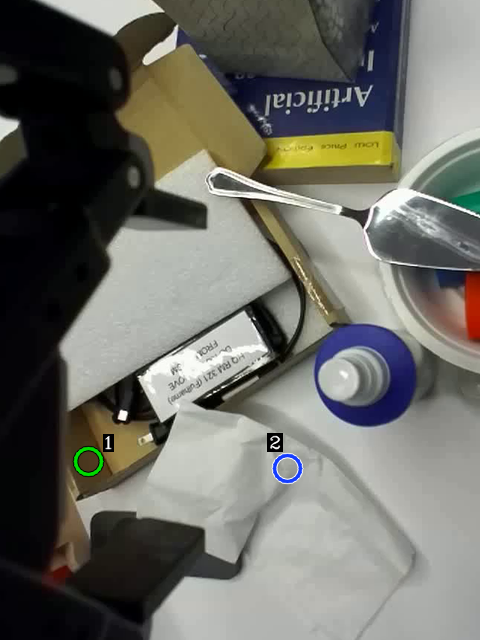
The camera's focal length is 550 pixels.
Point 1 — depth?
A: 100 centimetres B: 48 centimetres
B: 48 centimetres
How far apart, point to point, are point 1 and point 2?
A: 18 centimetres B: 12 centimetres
A: 18 centimetres
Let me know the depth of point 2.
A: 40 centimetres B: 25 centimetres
A: 40 centimetres
